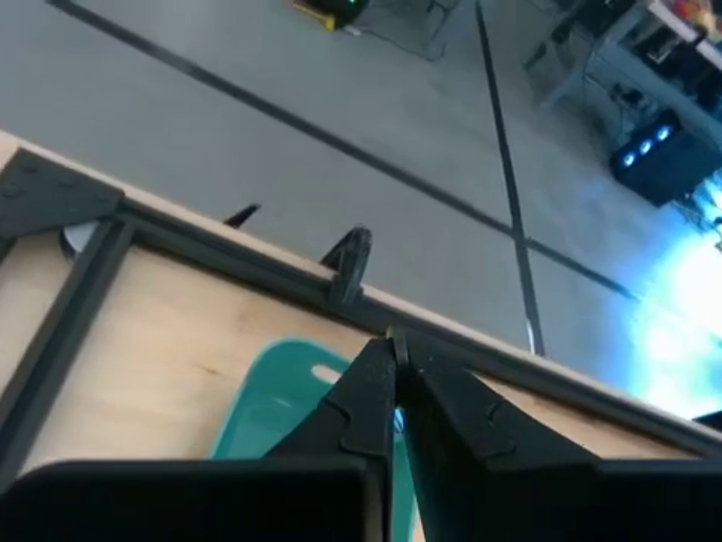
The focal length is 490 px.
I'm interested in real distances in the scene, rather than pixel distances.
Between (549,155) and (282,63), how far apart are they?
1.838m

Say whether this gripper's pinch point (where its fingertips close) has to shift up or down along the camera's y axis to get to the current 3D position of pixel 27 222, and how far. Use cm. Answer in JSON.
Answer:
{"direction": "up", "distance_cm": 4.7}

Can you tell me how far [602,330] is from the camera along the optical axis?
90.35 inches

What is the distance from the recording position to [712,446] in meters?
0.518

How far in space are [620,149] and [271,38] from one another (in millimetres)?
2686

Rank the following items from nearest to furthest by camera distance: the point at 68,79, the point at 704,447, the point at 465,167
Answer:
1. the point at 704,447
2. the point at 68,79
3. the point at 465,167

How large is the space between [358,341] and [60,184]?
0.714 feet

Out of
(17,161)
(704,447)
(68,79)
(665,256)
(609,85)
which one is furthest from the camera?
(609,85)

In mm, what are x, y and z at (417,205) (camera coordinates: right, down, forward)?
(239, -276, 2071)

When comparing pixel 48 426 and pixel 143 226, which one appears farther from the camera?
pixel 143 226

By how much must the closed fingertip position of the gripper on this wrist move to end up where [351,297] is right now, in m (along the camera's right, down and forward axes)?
(-0.016, -0.001, 0.241)

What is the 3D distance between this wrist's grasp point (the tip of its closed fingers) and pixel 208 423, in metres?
0.203

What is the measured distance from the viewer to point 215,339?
1.001ft

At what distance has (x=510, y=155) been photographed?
110.57 inches

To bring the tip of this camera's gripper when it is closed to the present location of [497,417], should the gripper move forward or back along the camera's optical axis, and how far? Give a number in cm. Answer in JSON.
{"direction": "back", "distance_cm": 4.1}

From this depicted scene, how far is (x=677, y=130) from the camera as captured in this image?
127.03 inches

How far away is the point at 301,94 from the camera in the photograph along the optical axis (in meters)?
2.077

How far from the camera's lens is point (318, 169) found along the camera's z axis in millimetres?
1860

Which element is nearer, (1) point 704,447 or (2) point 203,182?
(1) point 704,447

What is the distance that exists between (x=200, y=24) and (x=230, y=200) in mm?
918

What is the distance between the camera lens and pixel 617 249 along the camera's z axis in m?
2.877

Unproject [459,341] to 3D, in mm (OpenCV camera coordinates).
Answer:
(80, 57, 398)

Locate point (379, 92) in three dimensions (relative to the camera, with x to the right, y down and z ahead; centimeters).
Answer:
(9.3, -88.5, 242.8)

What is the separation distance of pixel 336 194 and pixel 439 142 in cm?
88.1

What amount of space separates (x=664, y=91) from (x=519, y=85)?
36.04 inches

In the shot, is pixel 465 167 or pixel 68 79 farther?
pixel 465 167

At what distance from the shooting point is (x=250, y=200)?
5.210 feet
